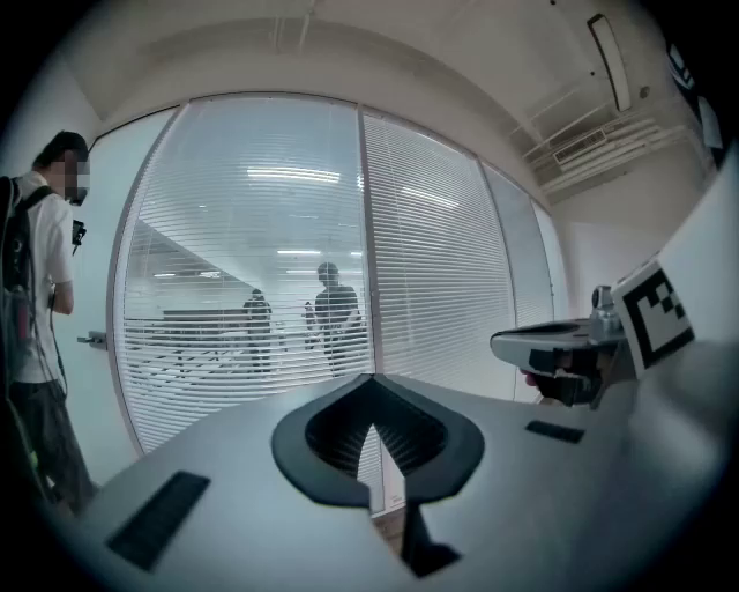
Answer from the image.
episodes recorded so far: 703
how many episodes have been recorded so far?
703 episodes
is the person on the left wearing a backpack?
Yes, a dark one.
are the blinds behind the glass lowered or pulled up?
The blinds are lowered, with the slats open enough to see through in places.
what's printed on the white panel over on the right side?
It has a black and white square marker pattern, like a fiducial tag.
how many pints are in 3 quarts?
6 pints
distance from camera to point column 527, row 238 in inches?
46.2 in
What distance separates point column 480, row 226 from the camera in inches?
37.0 in
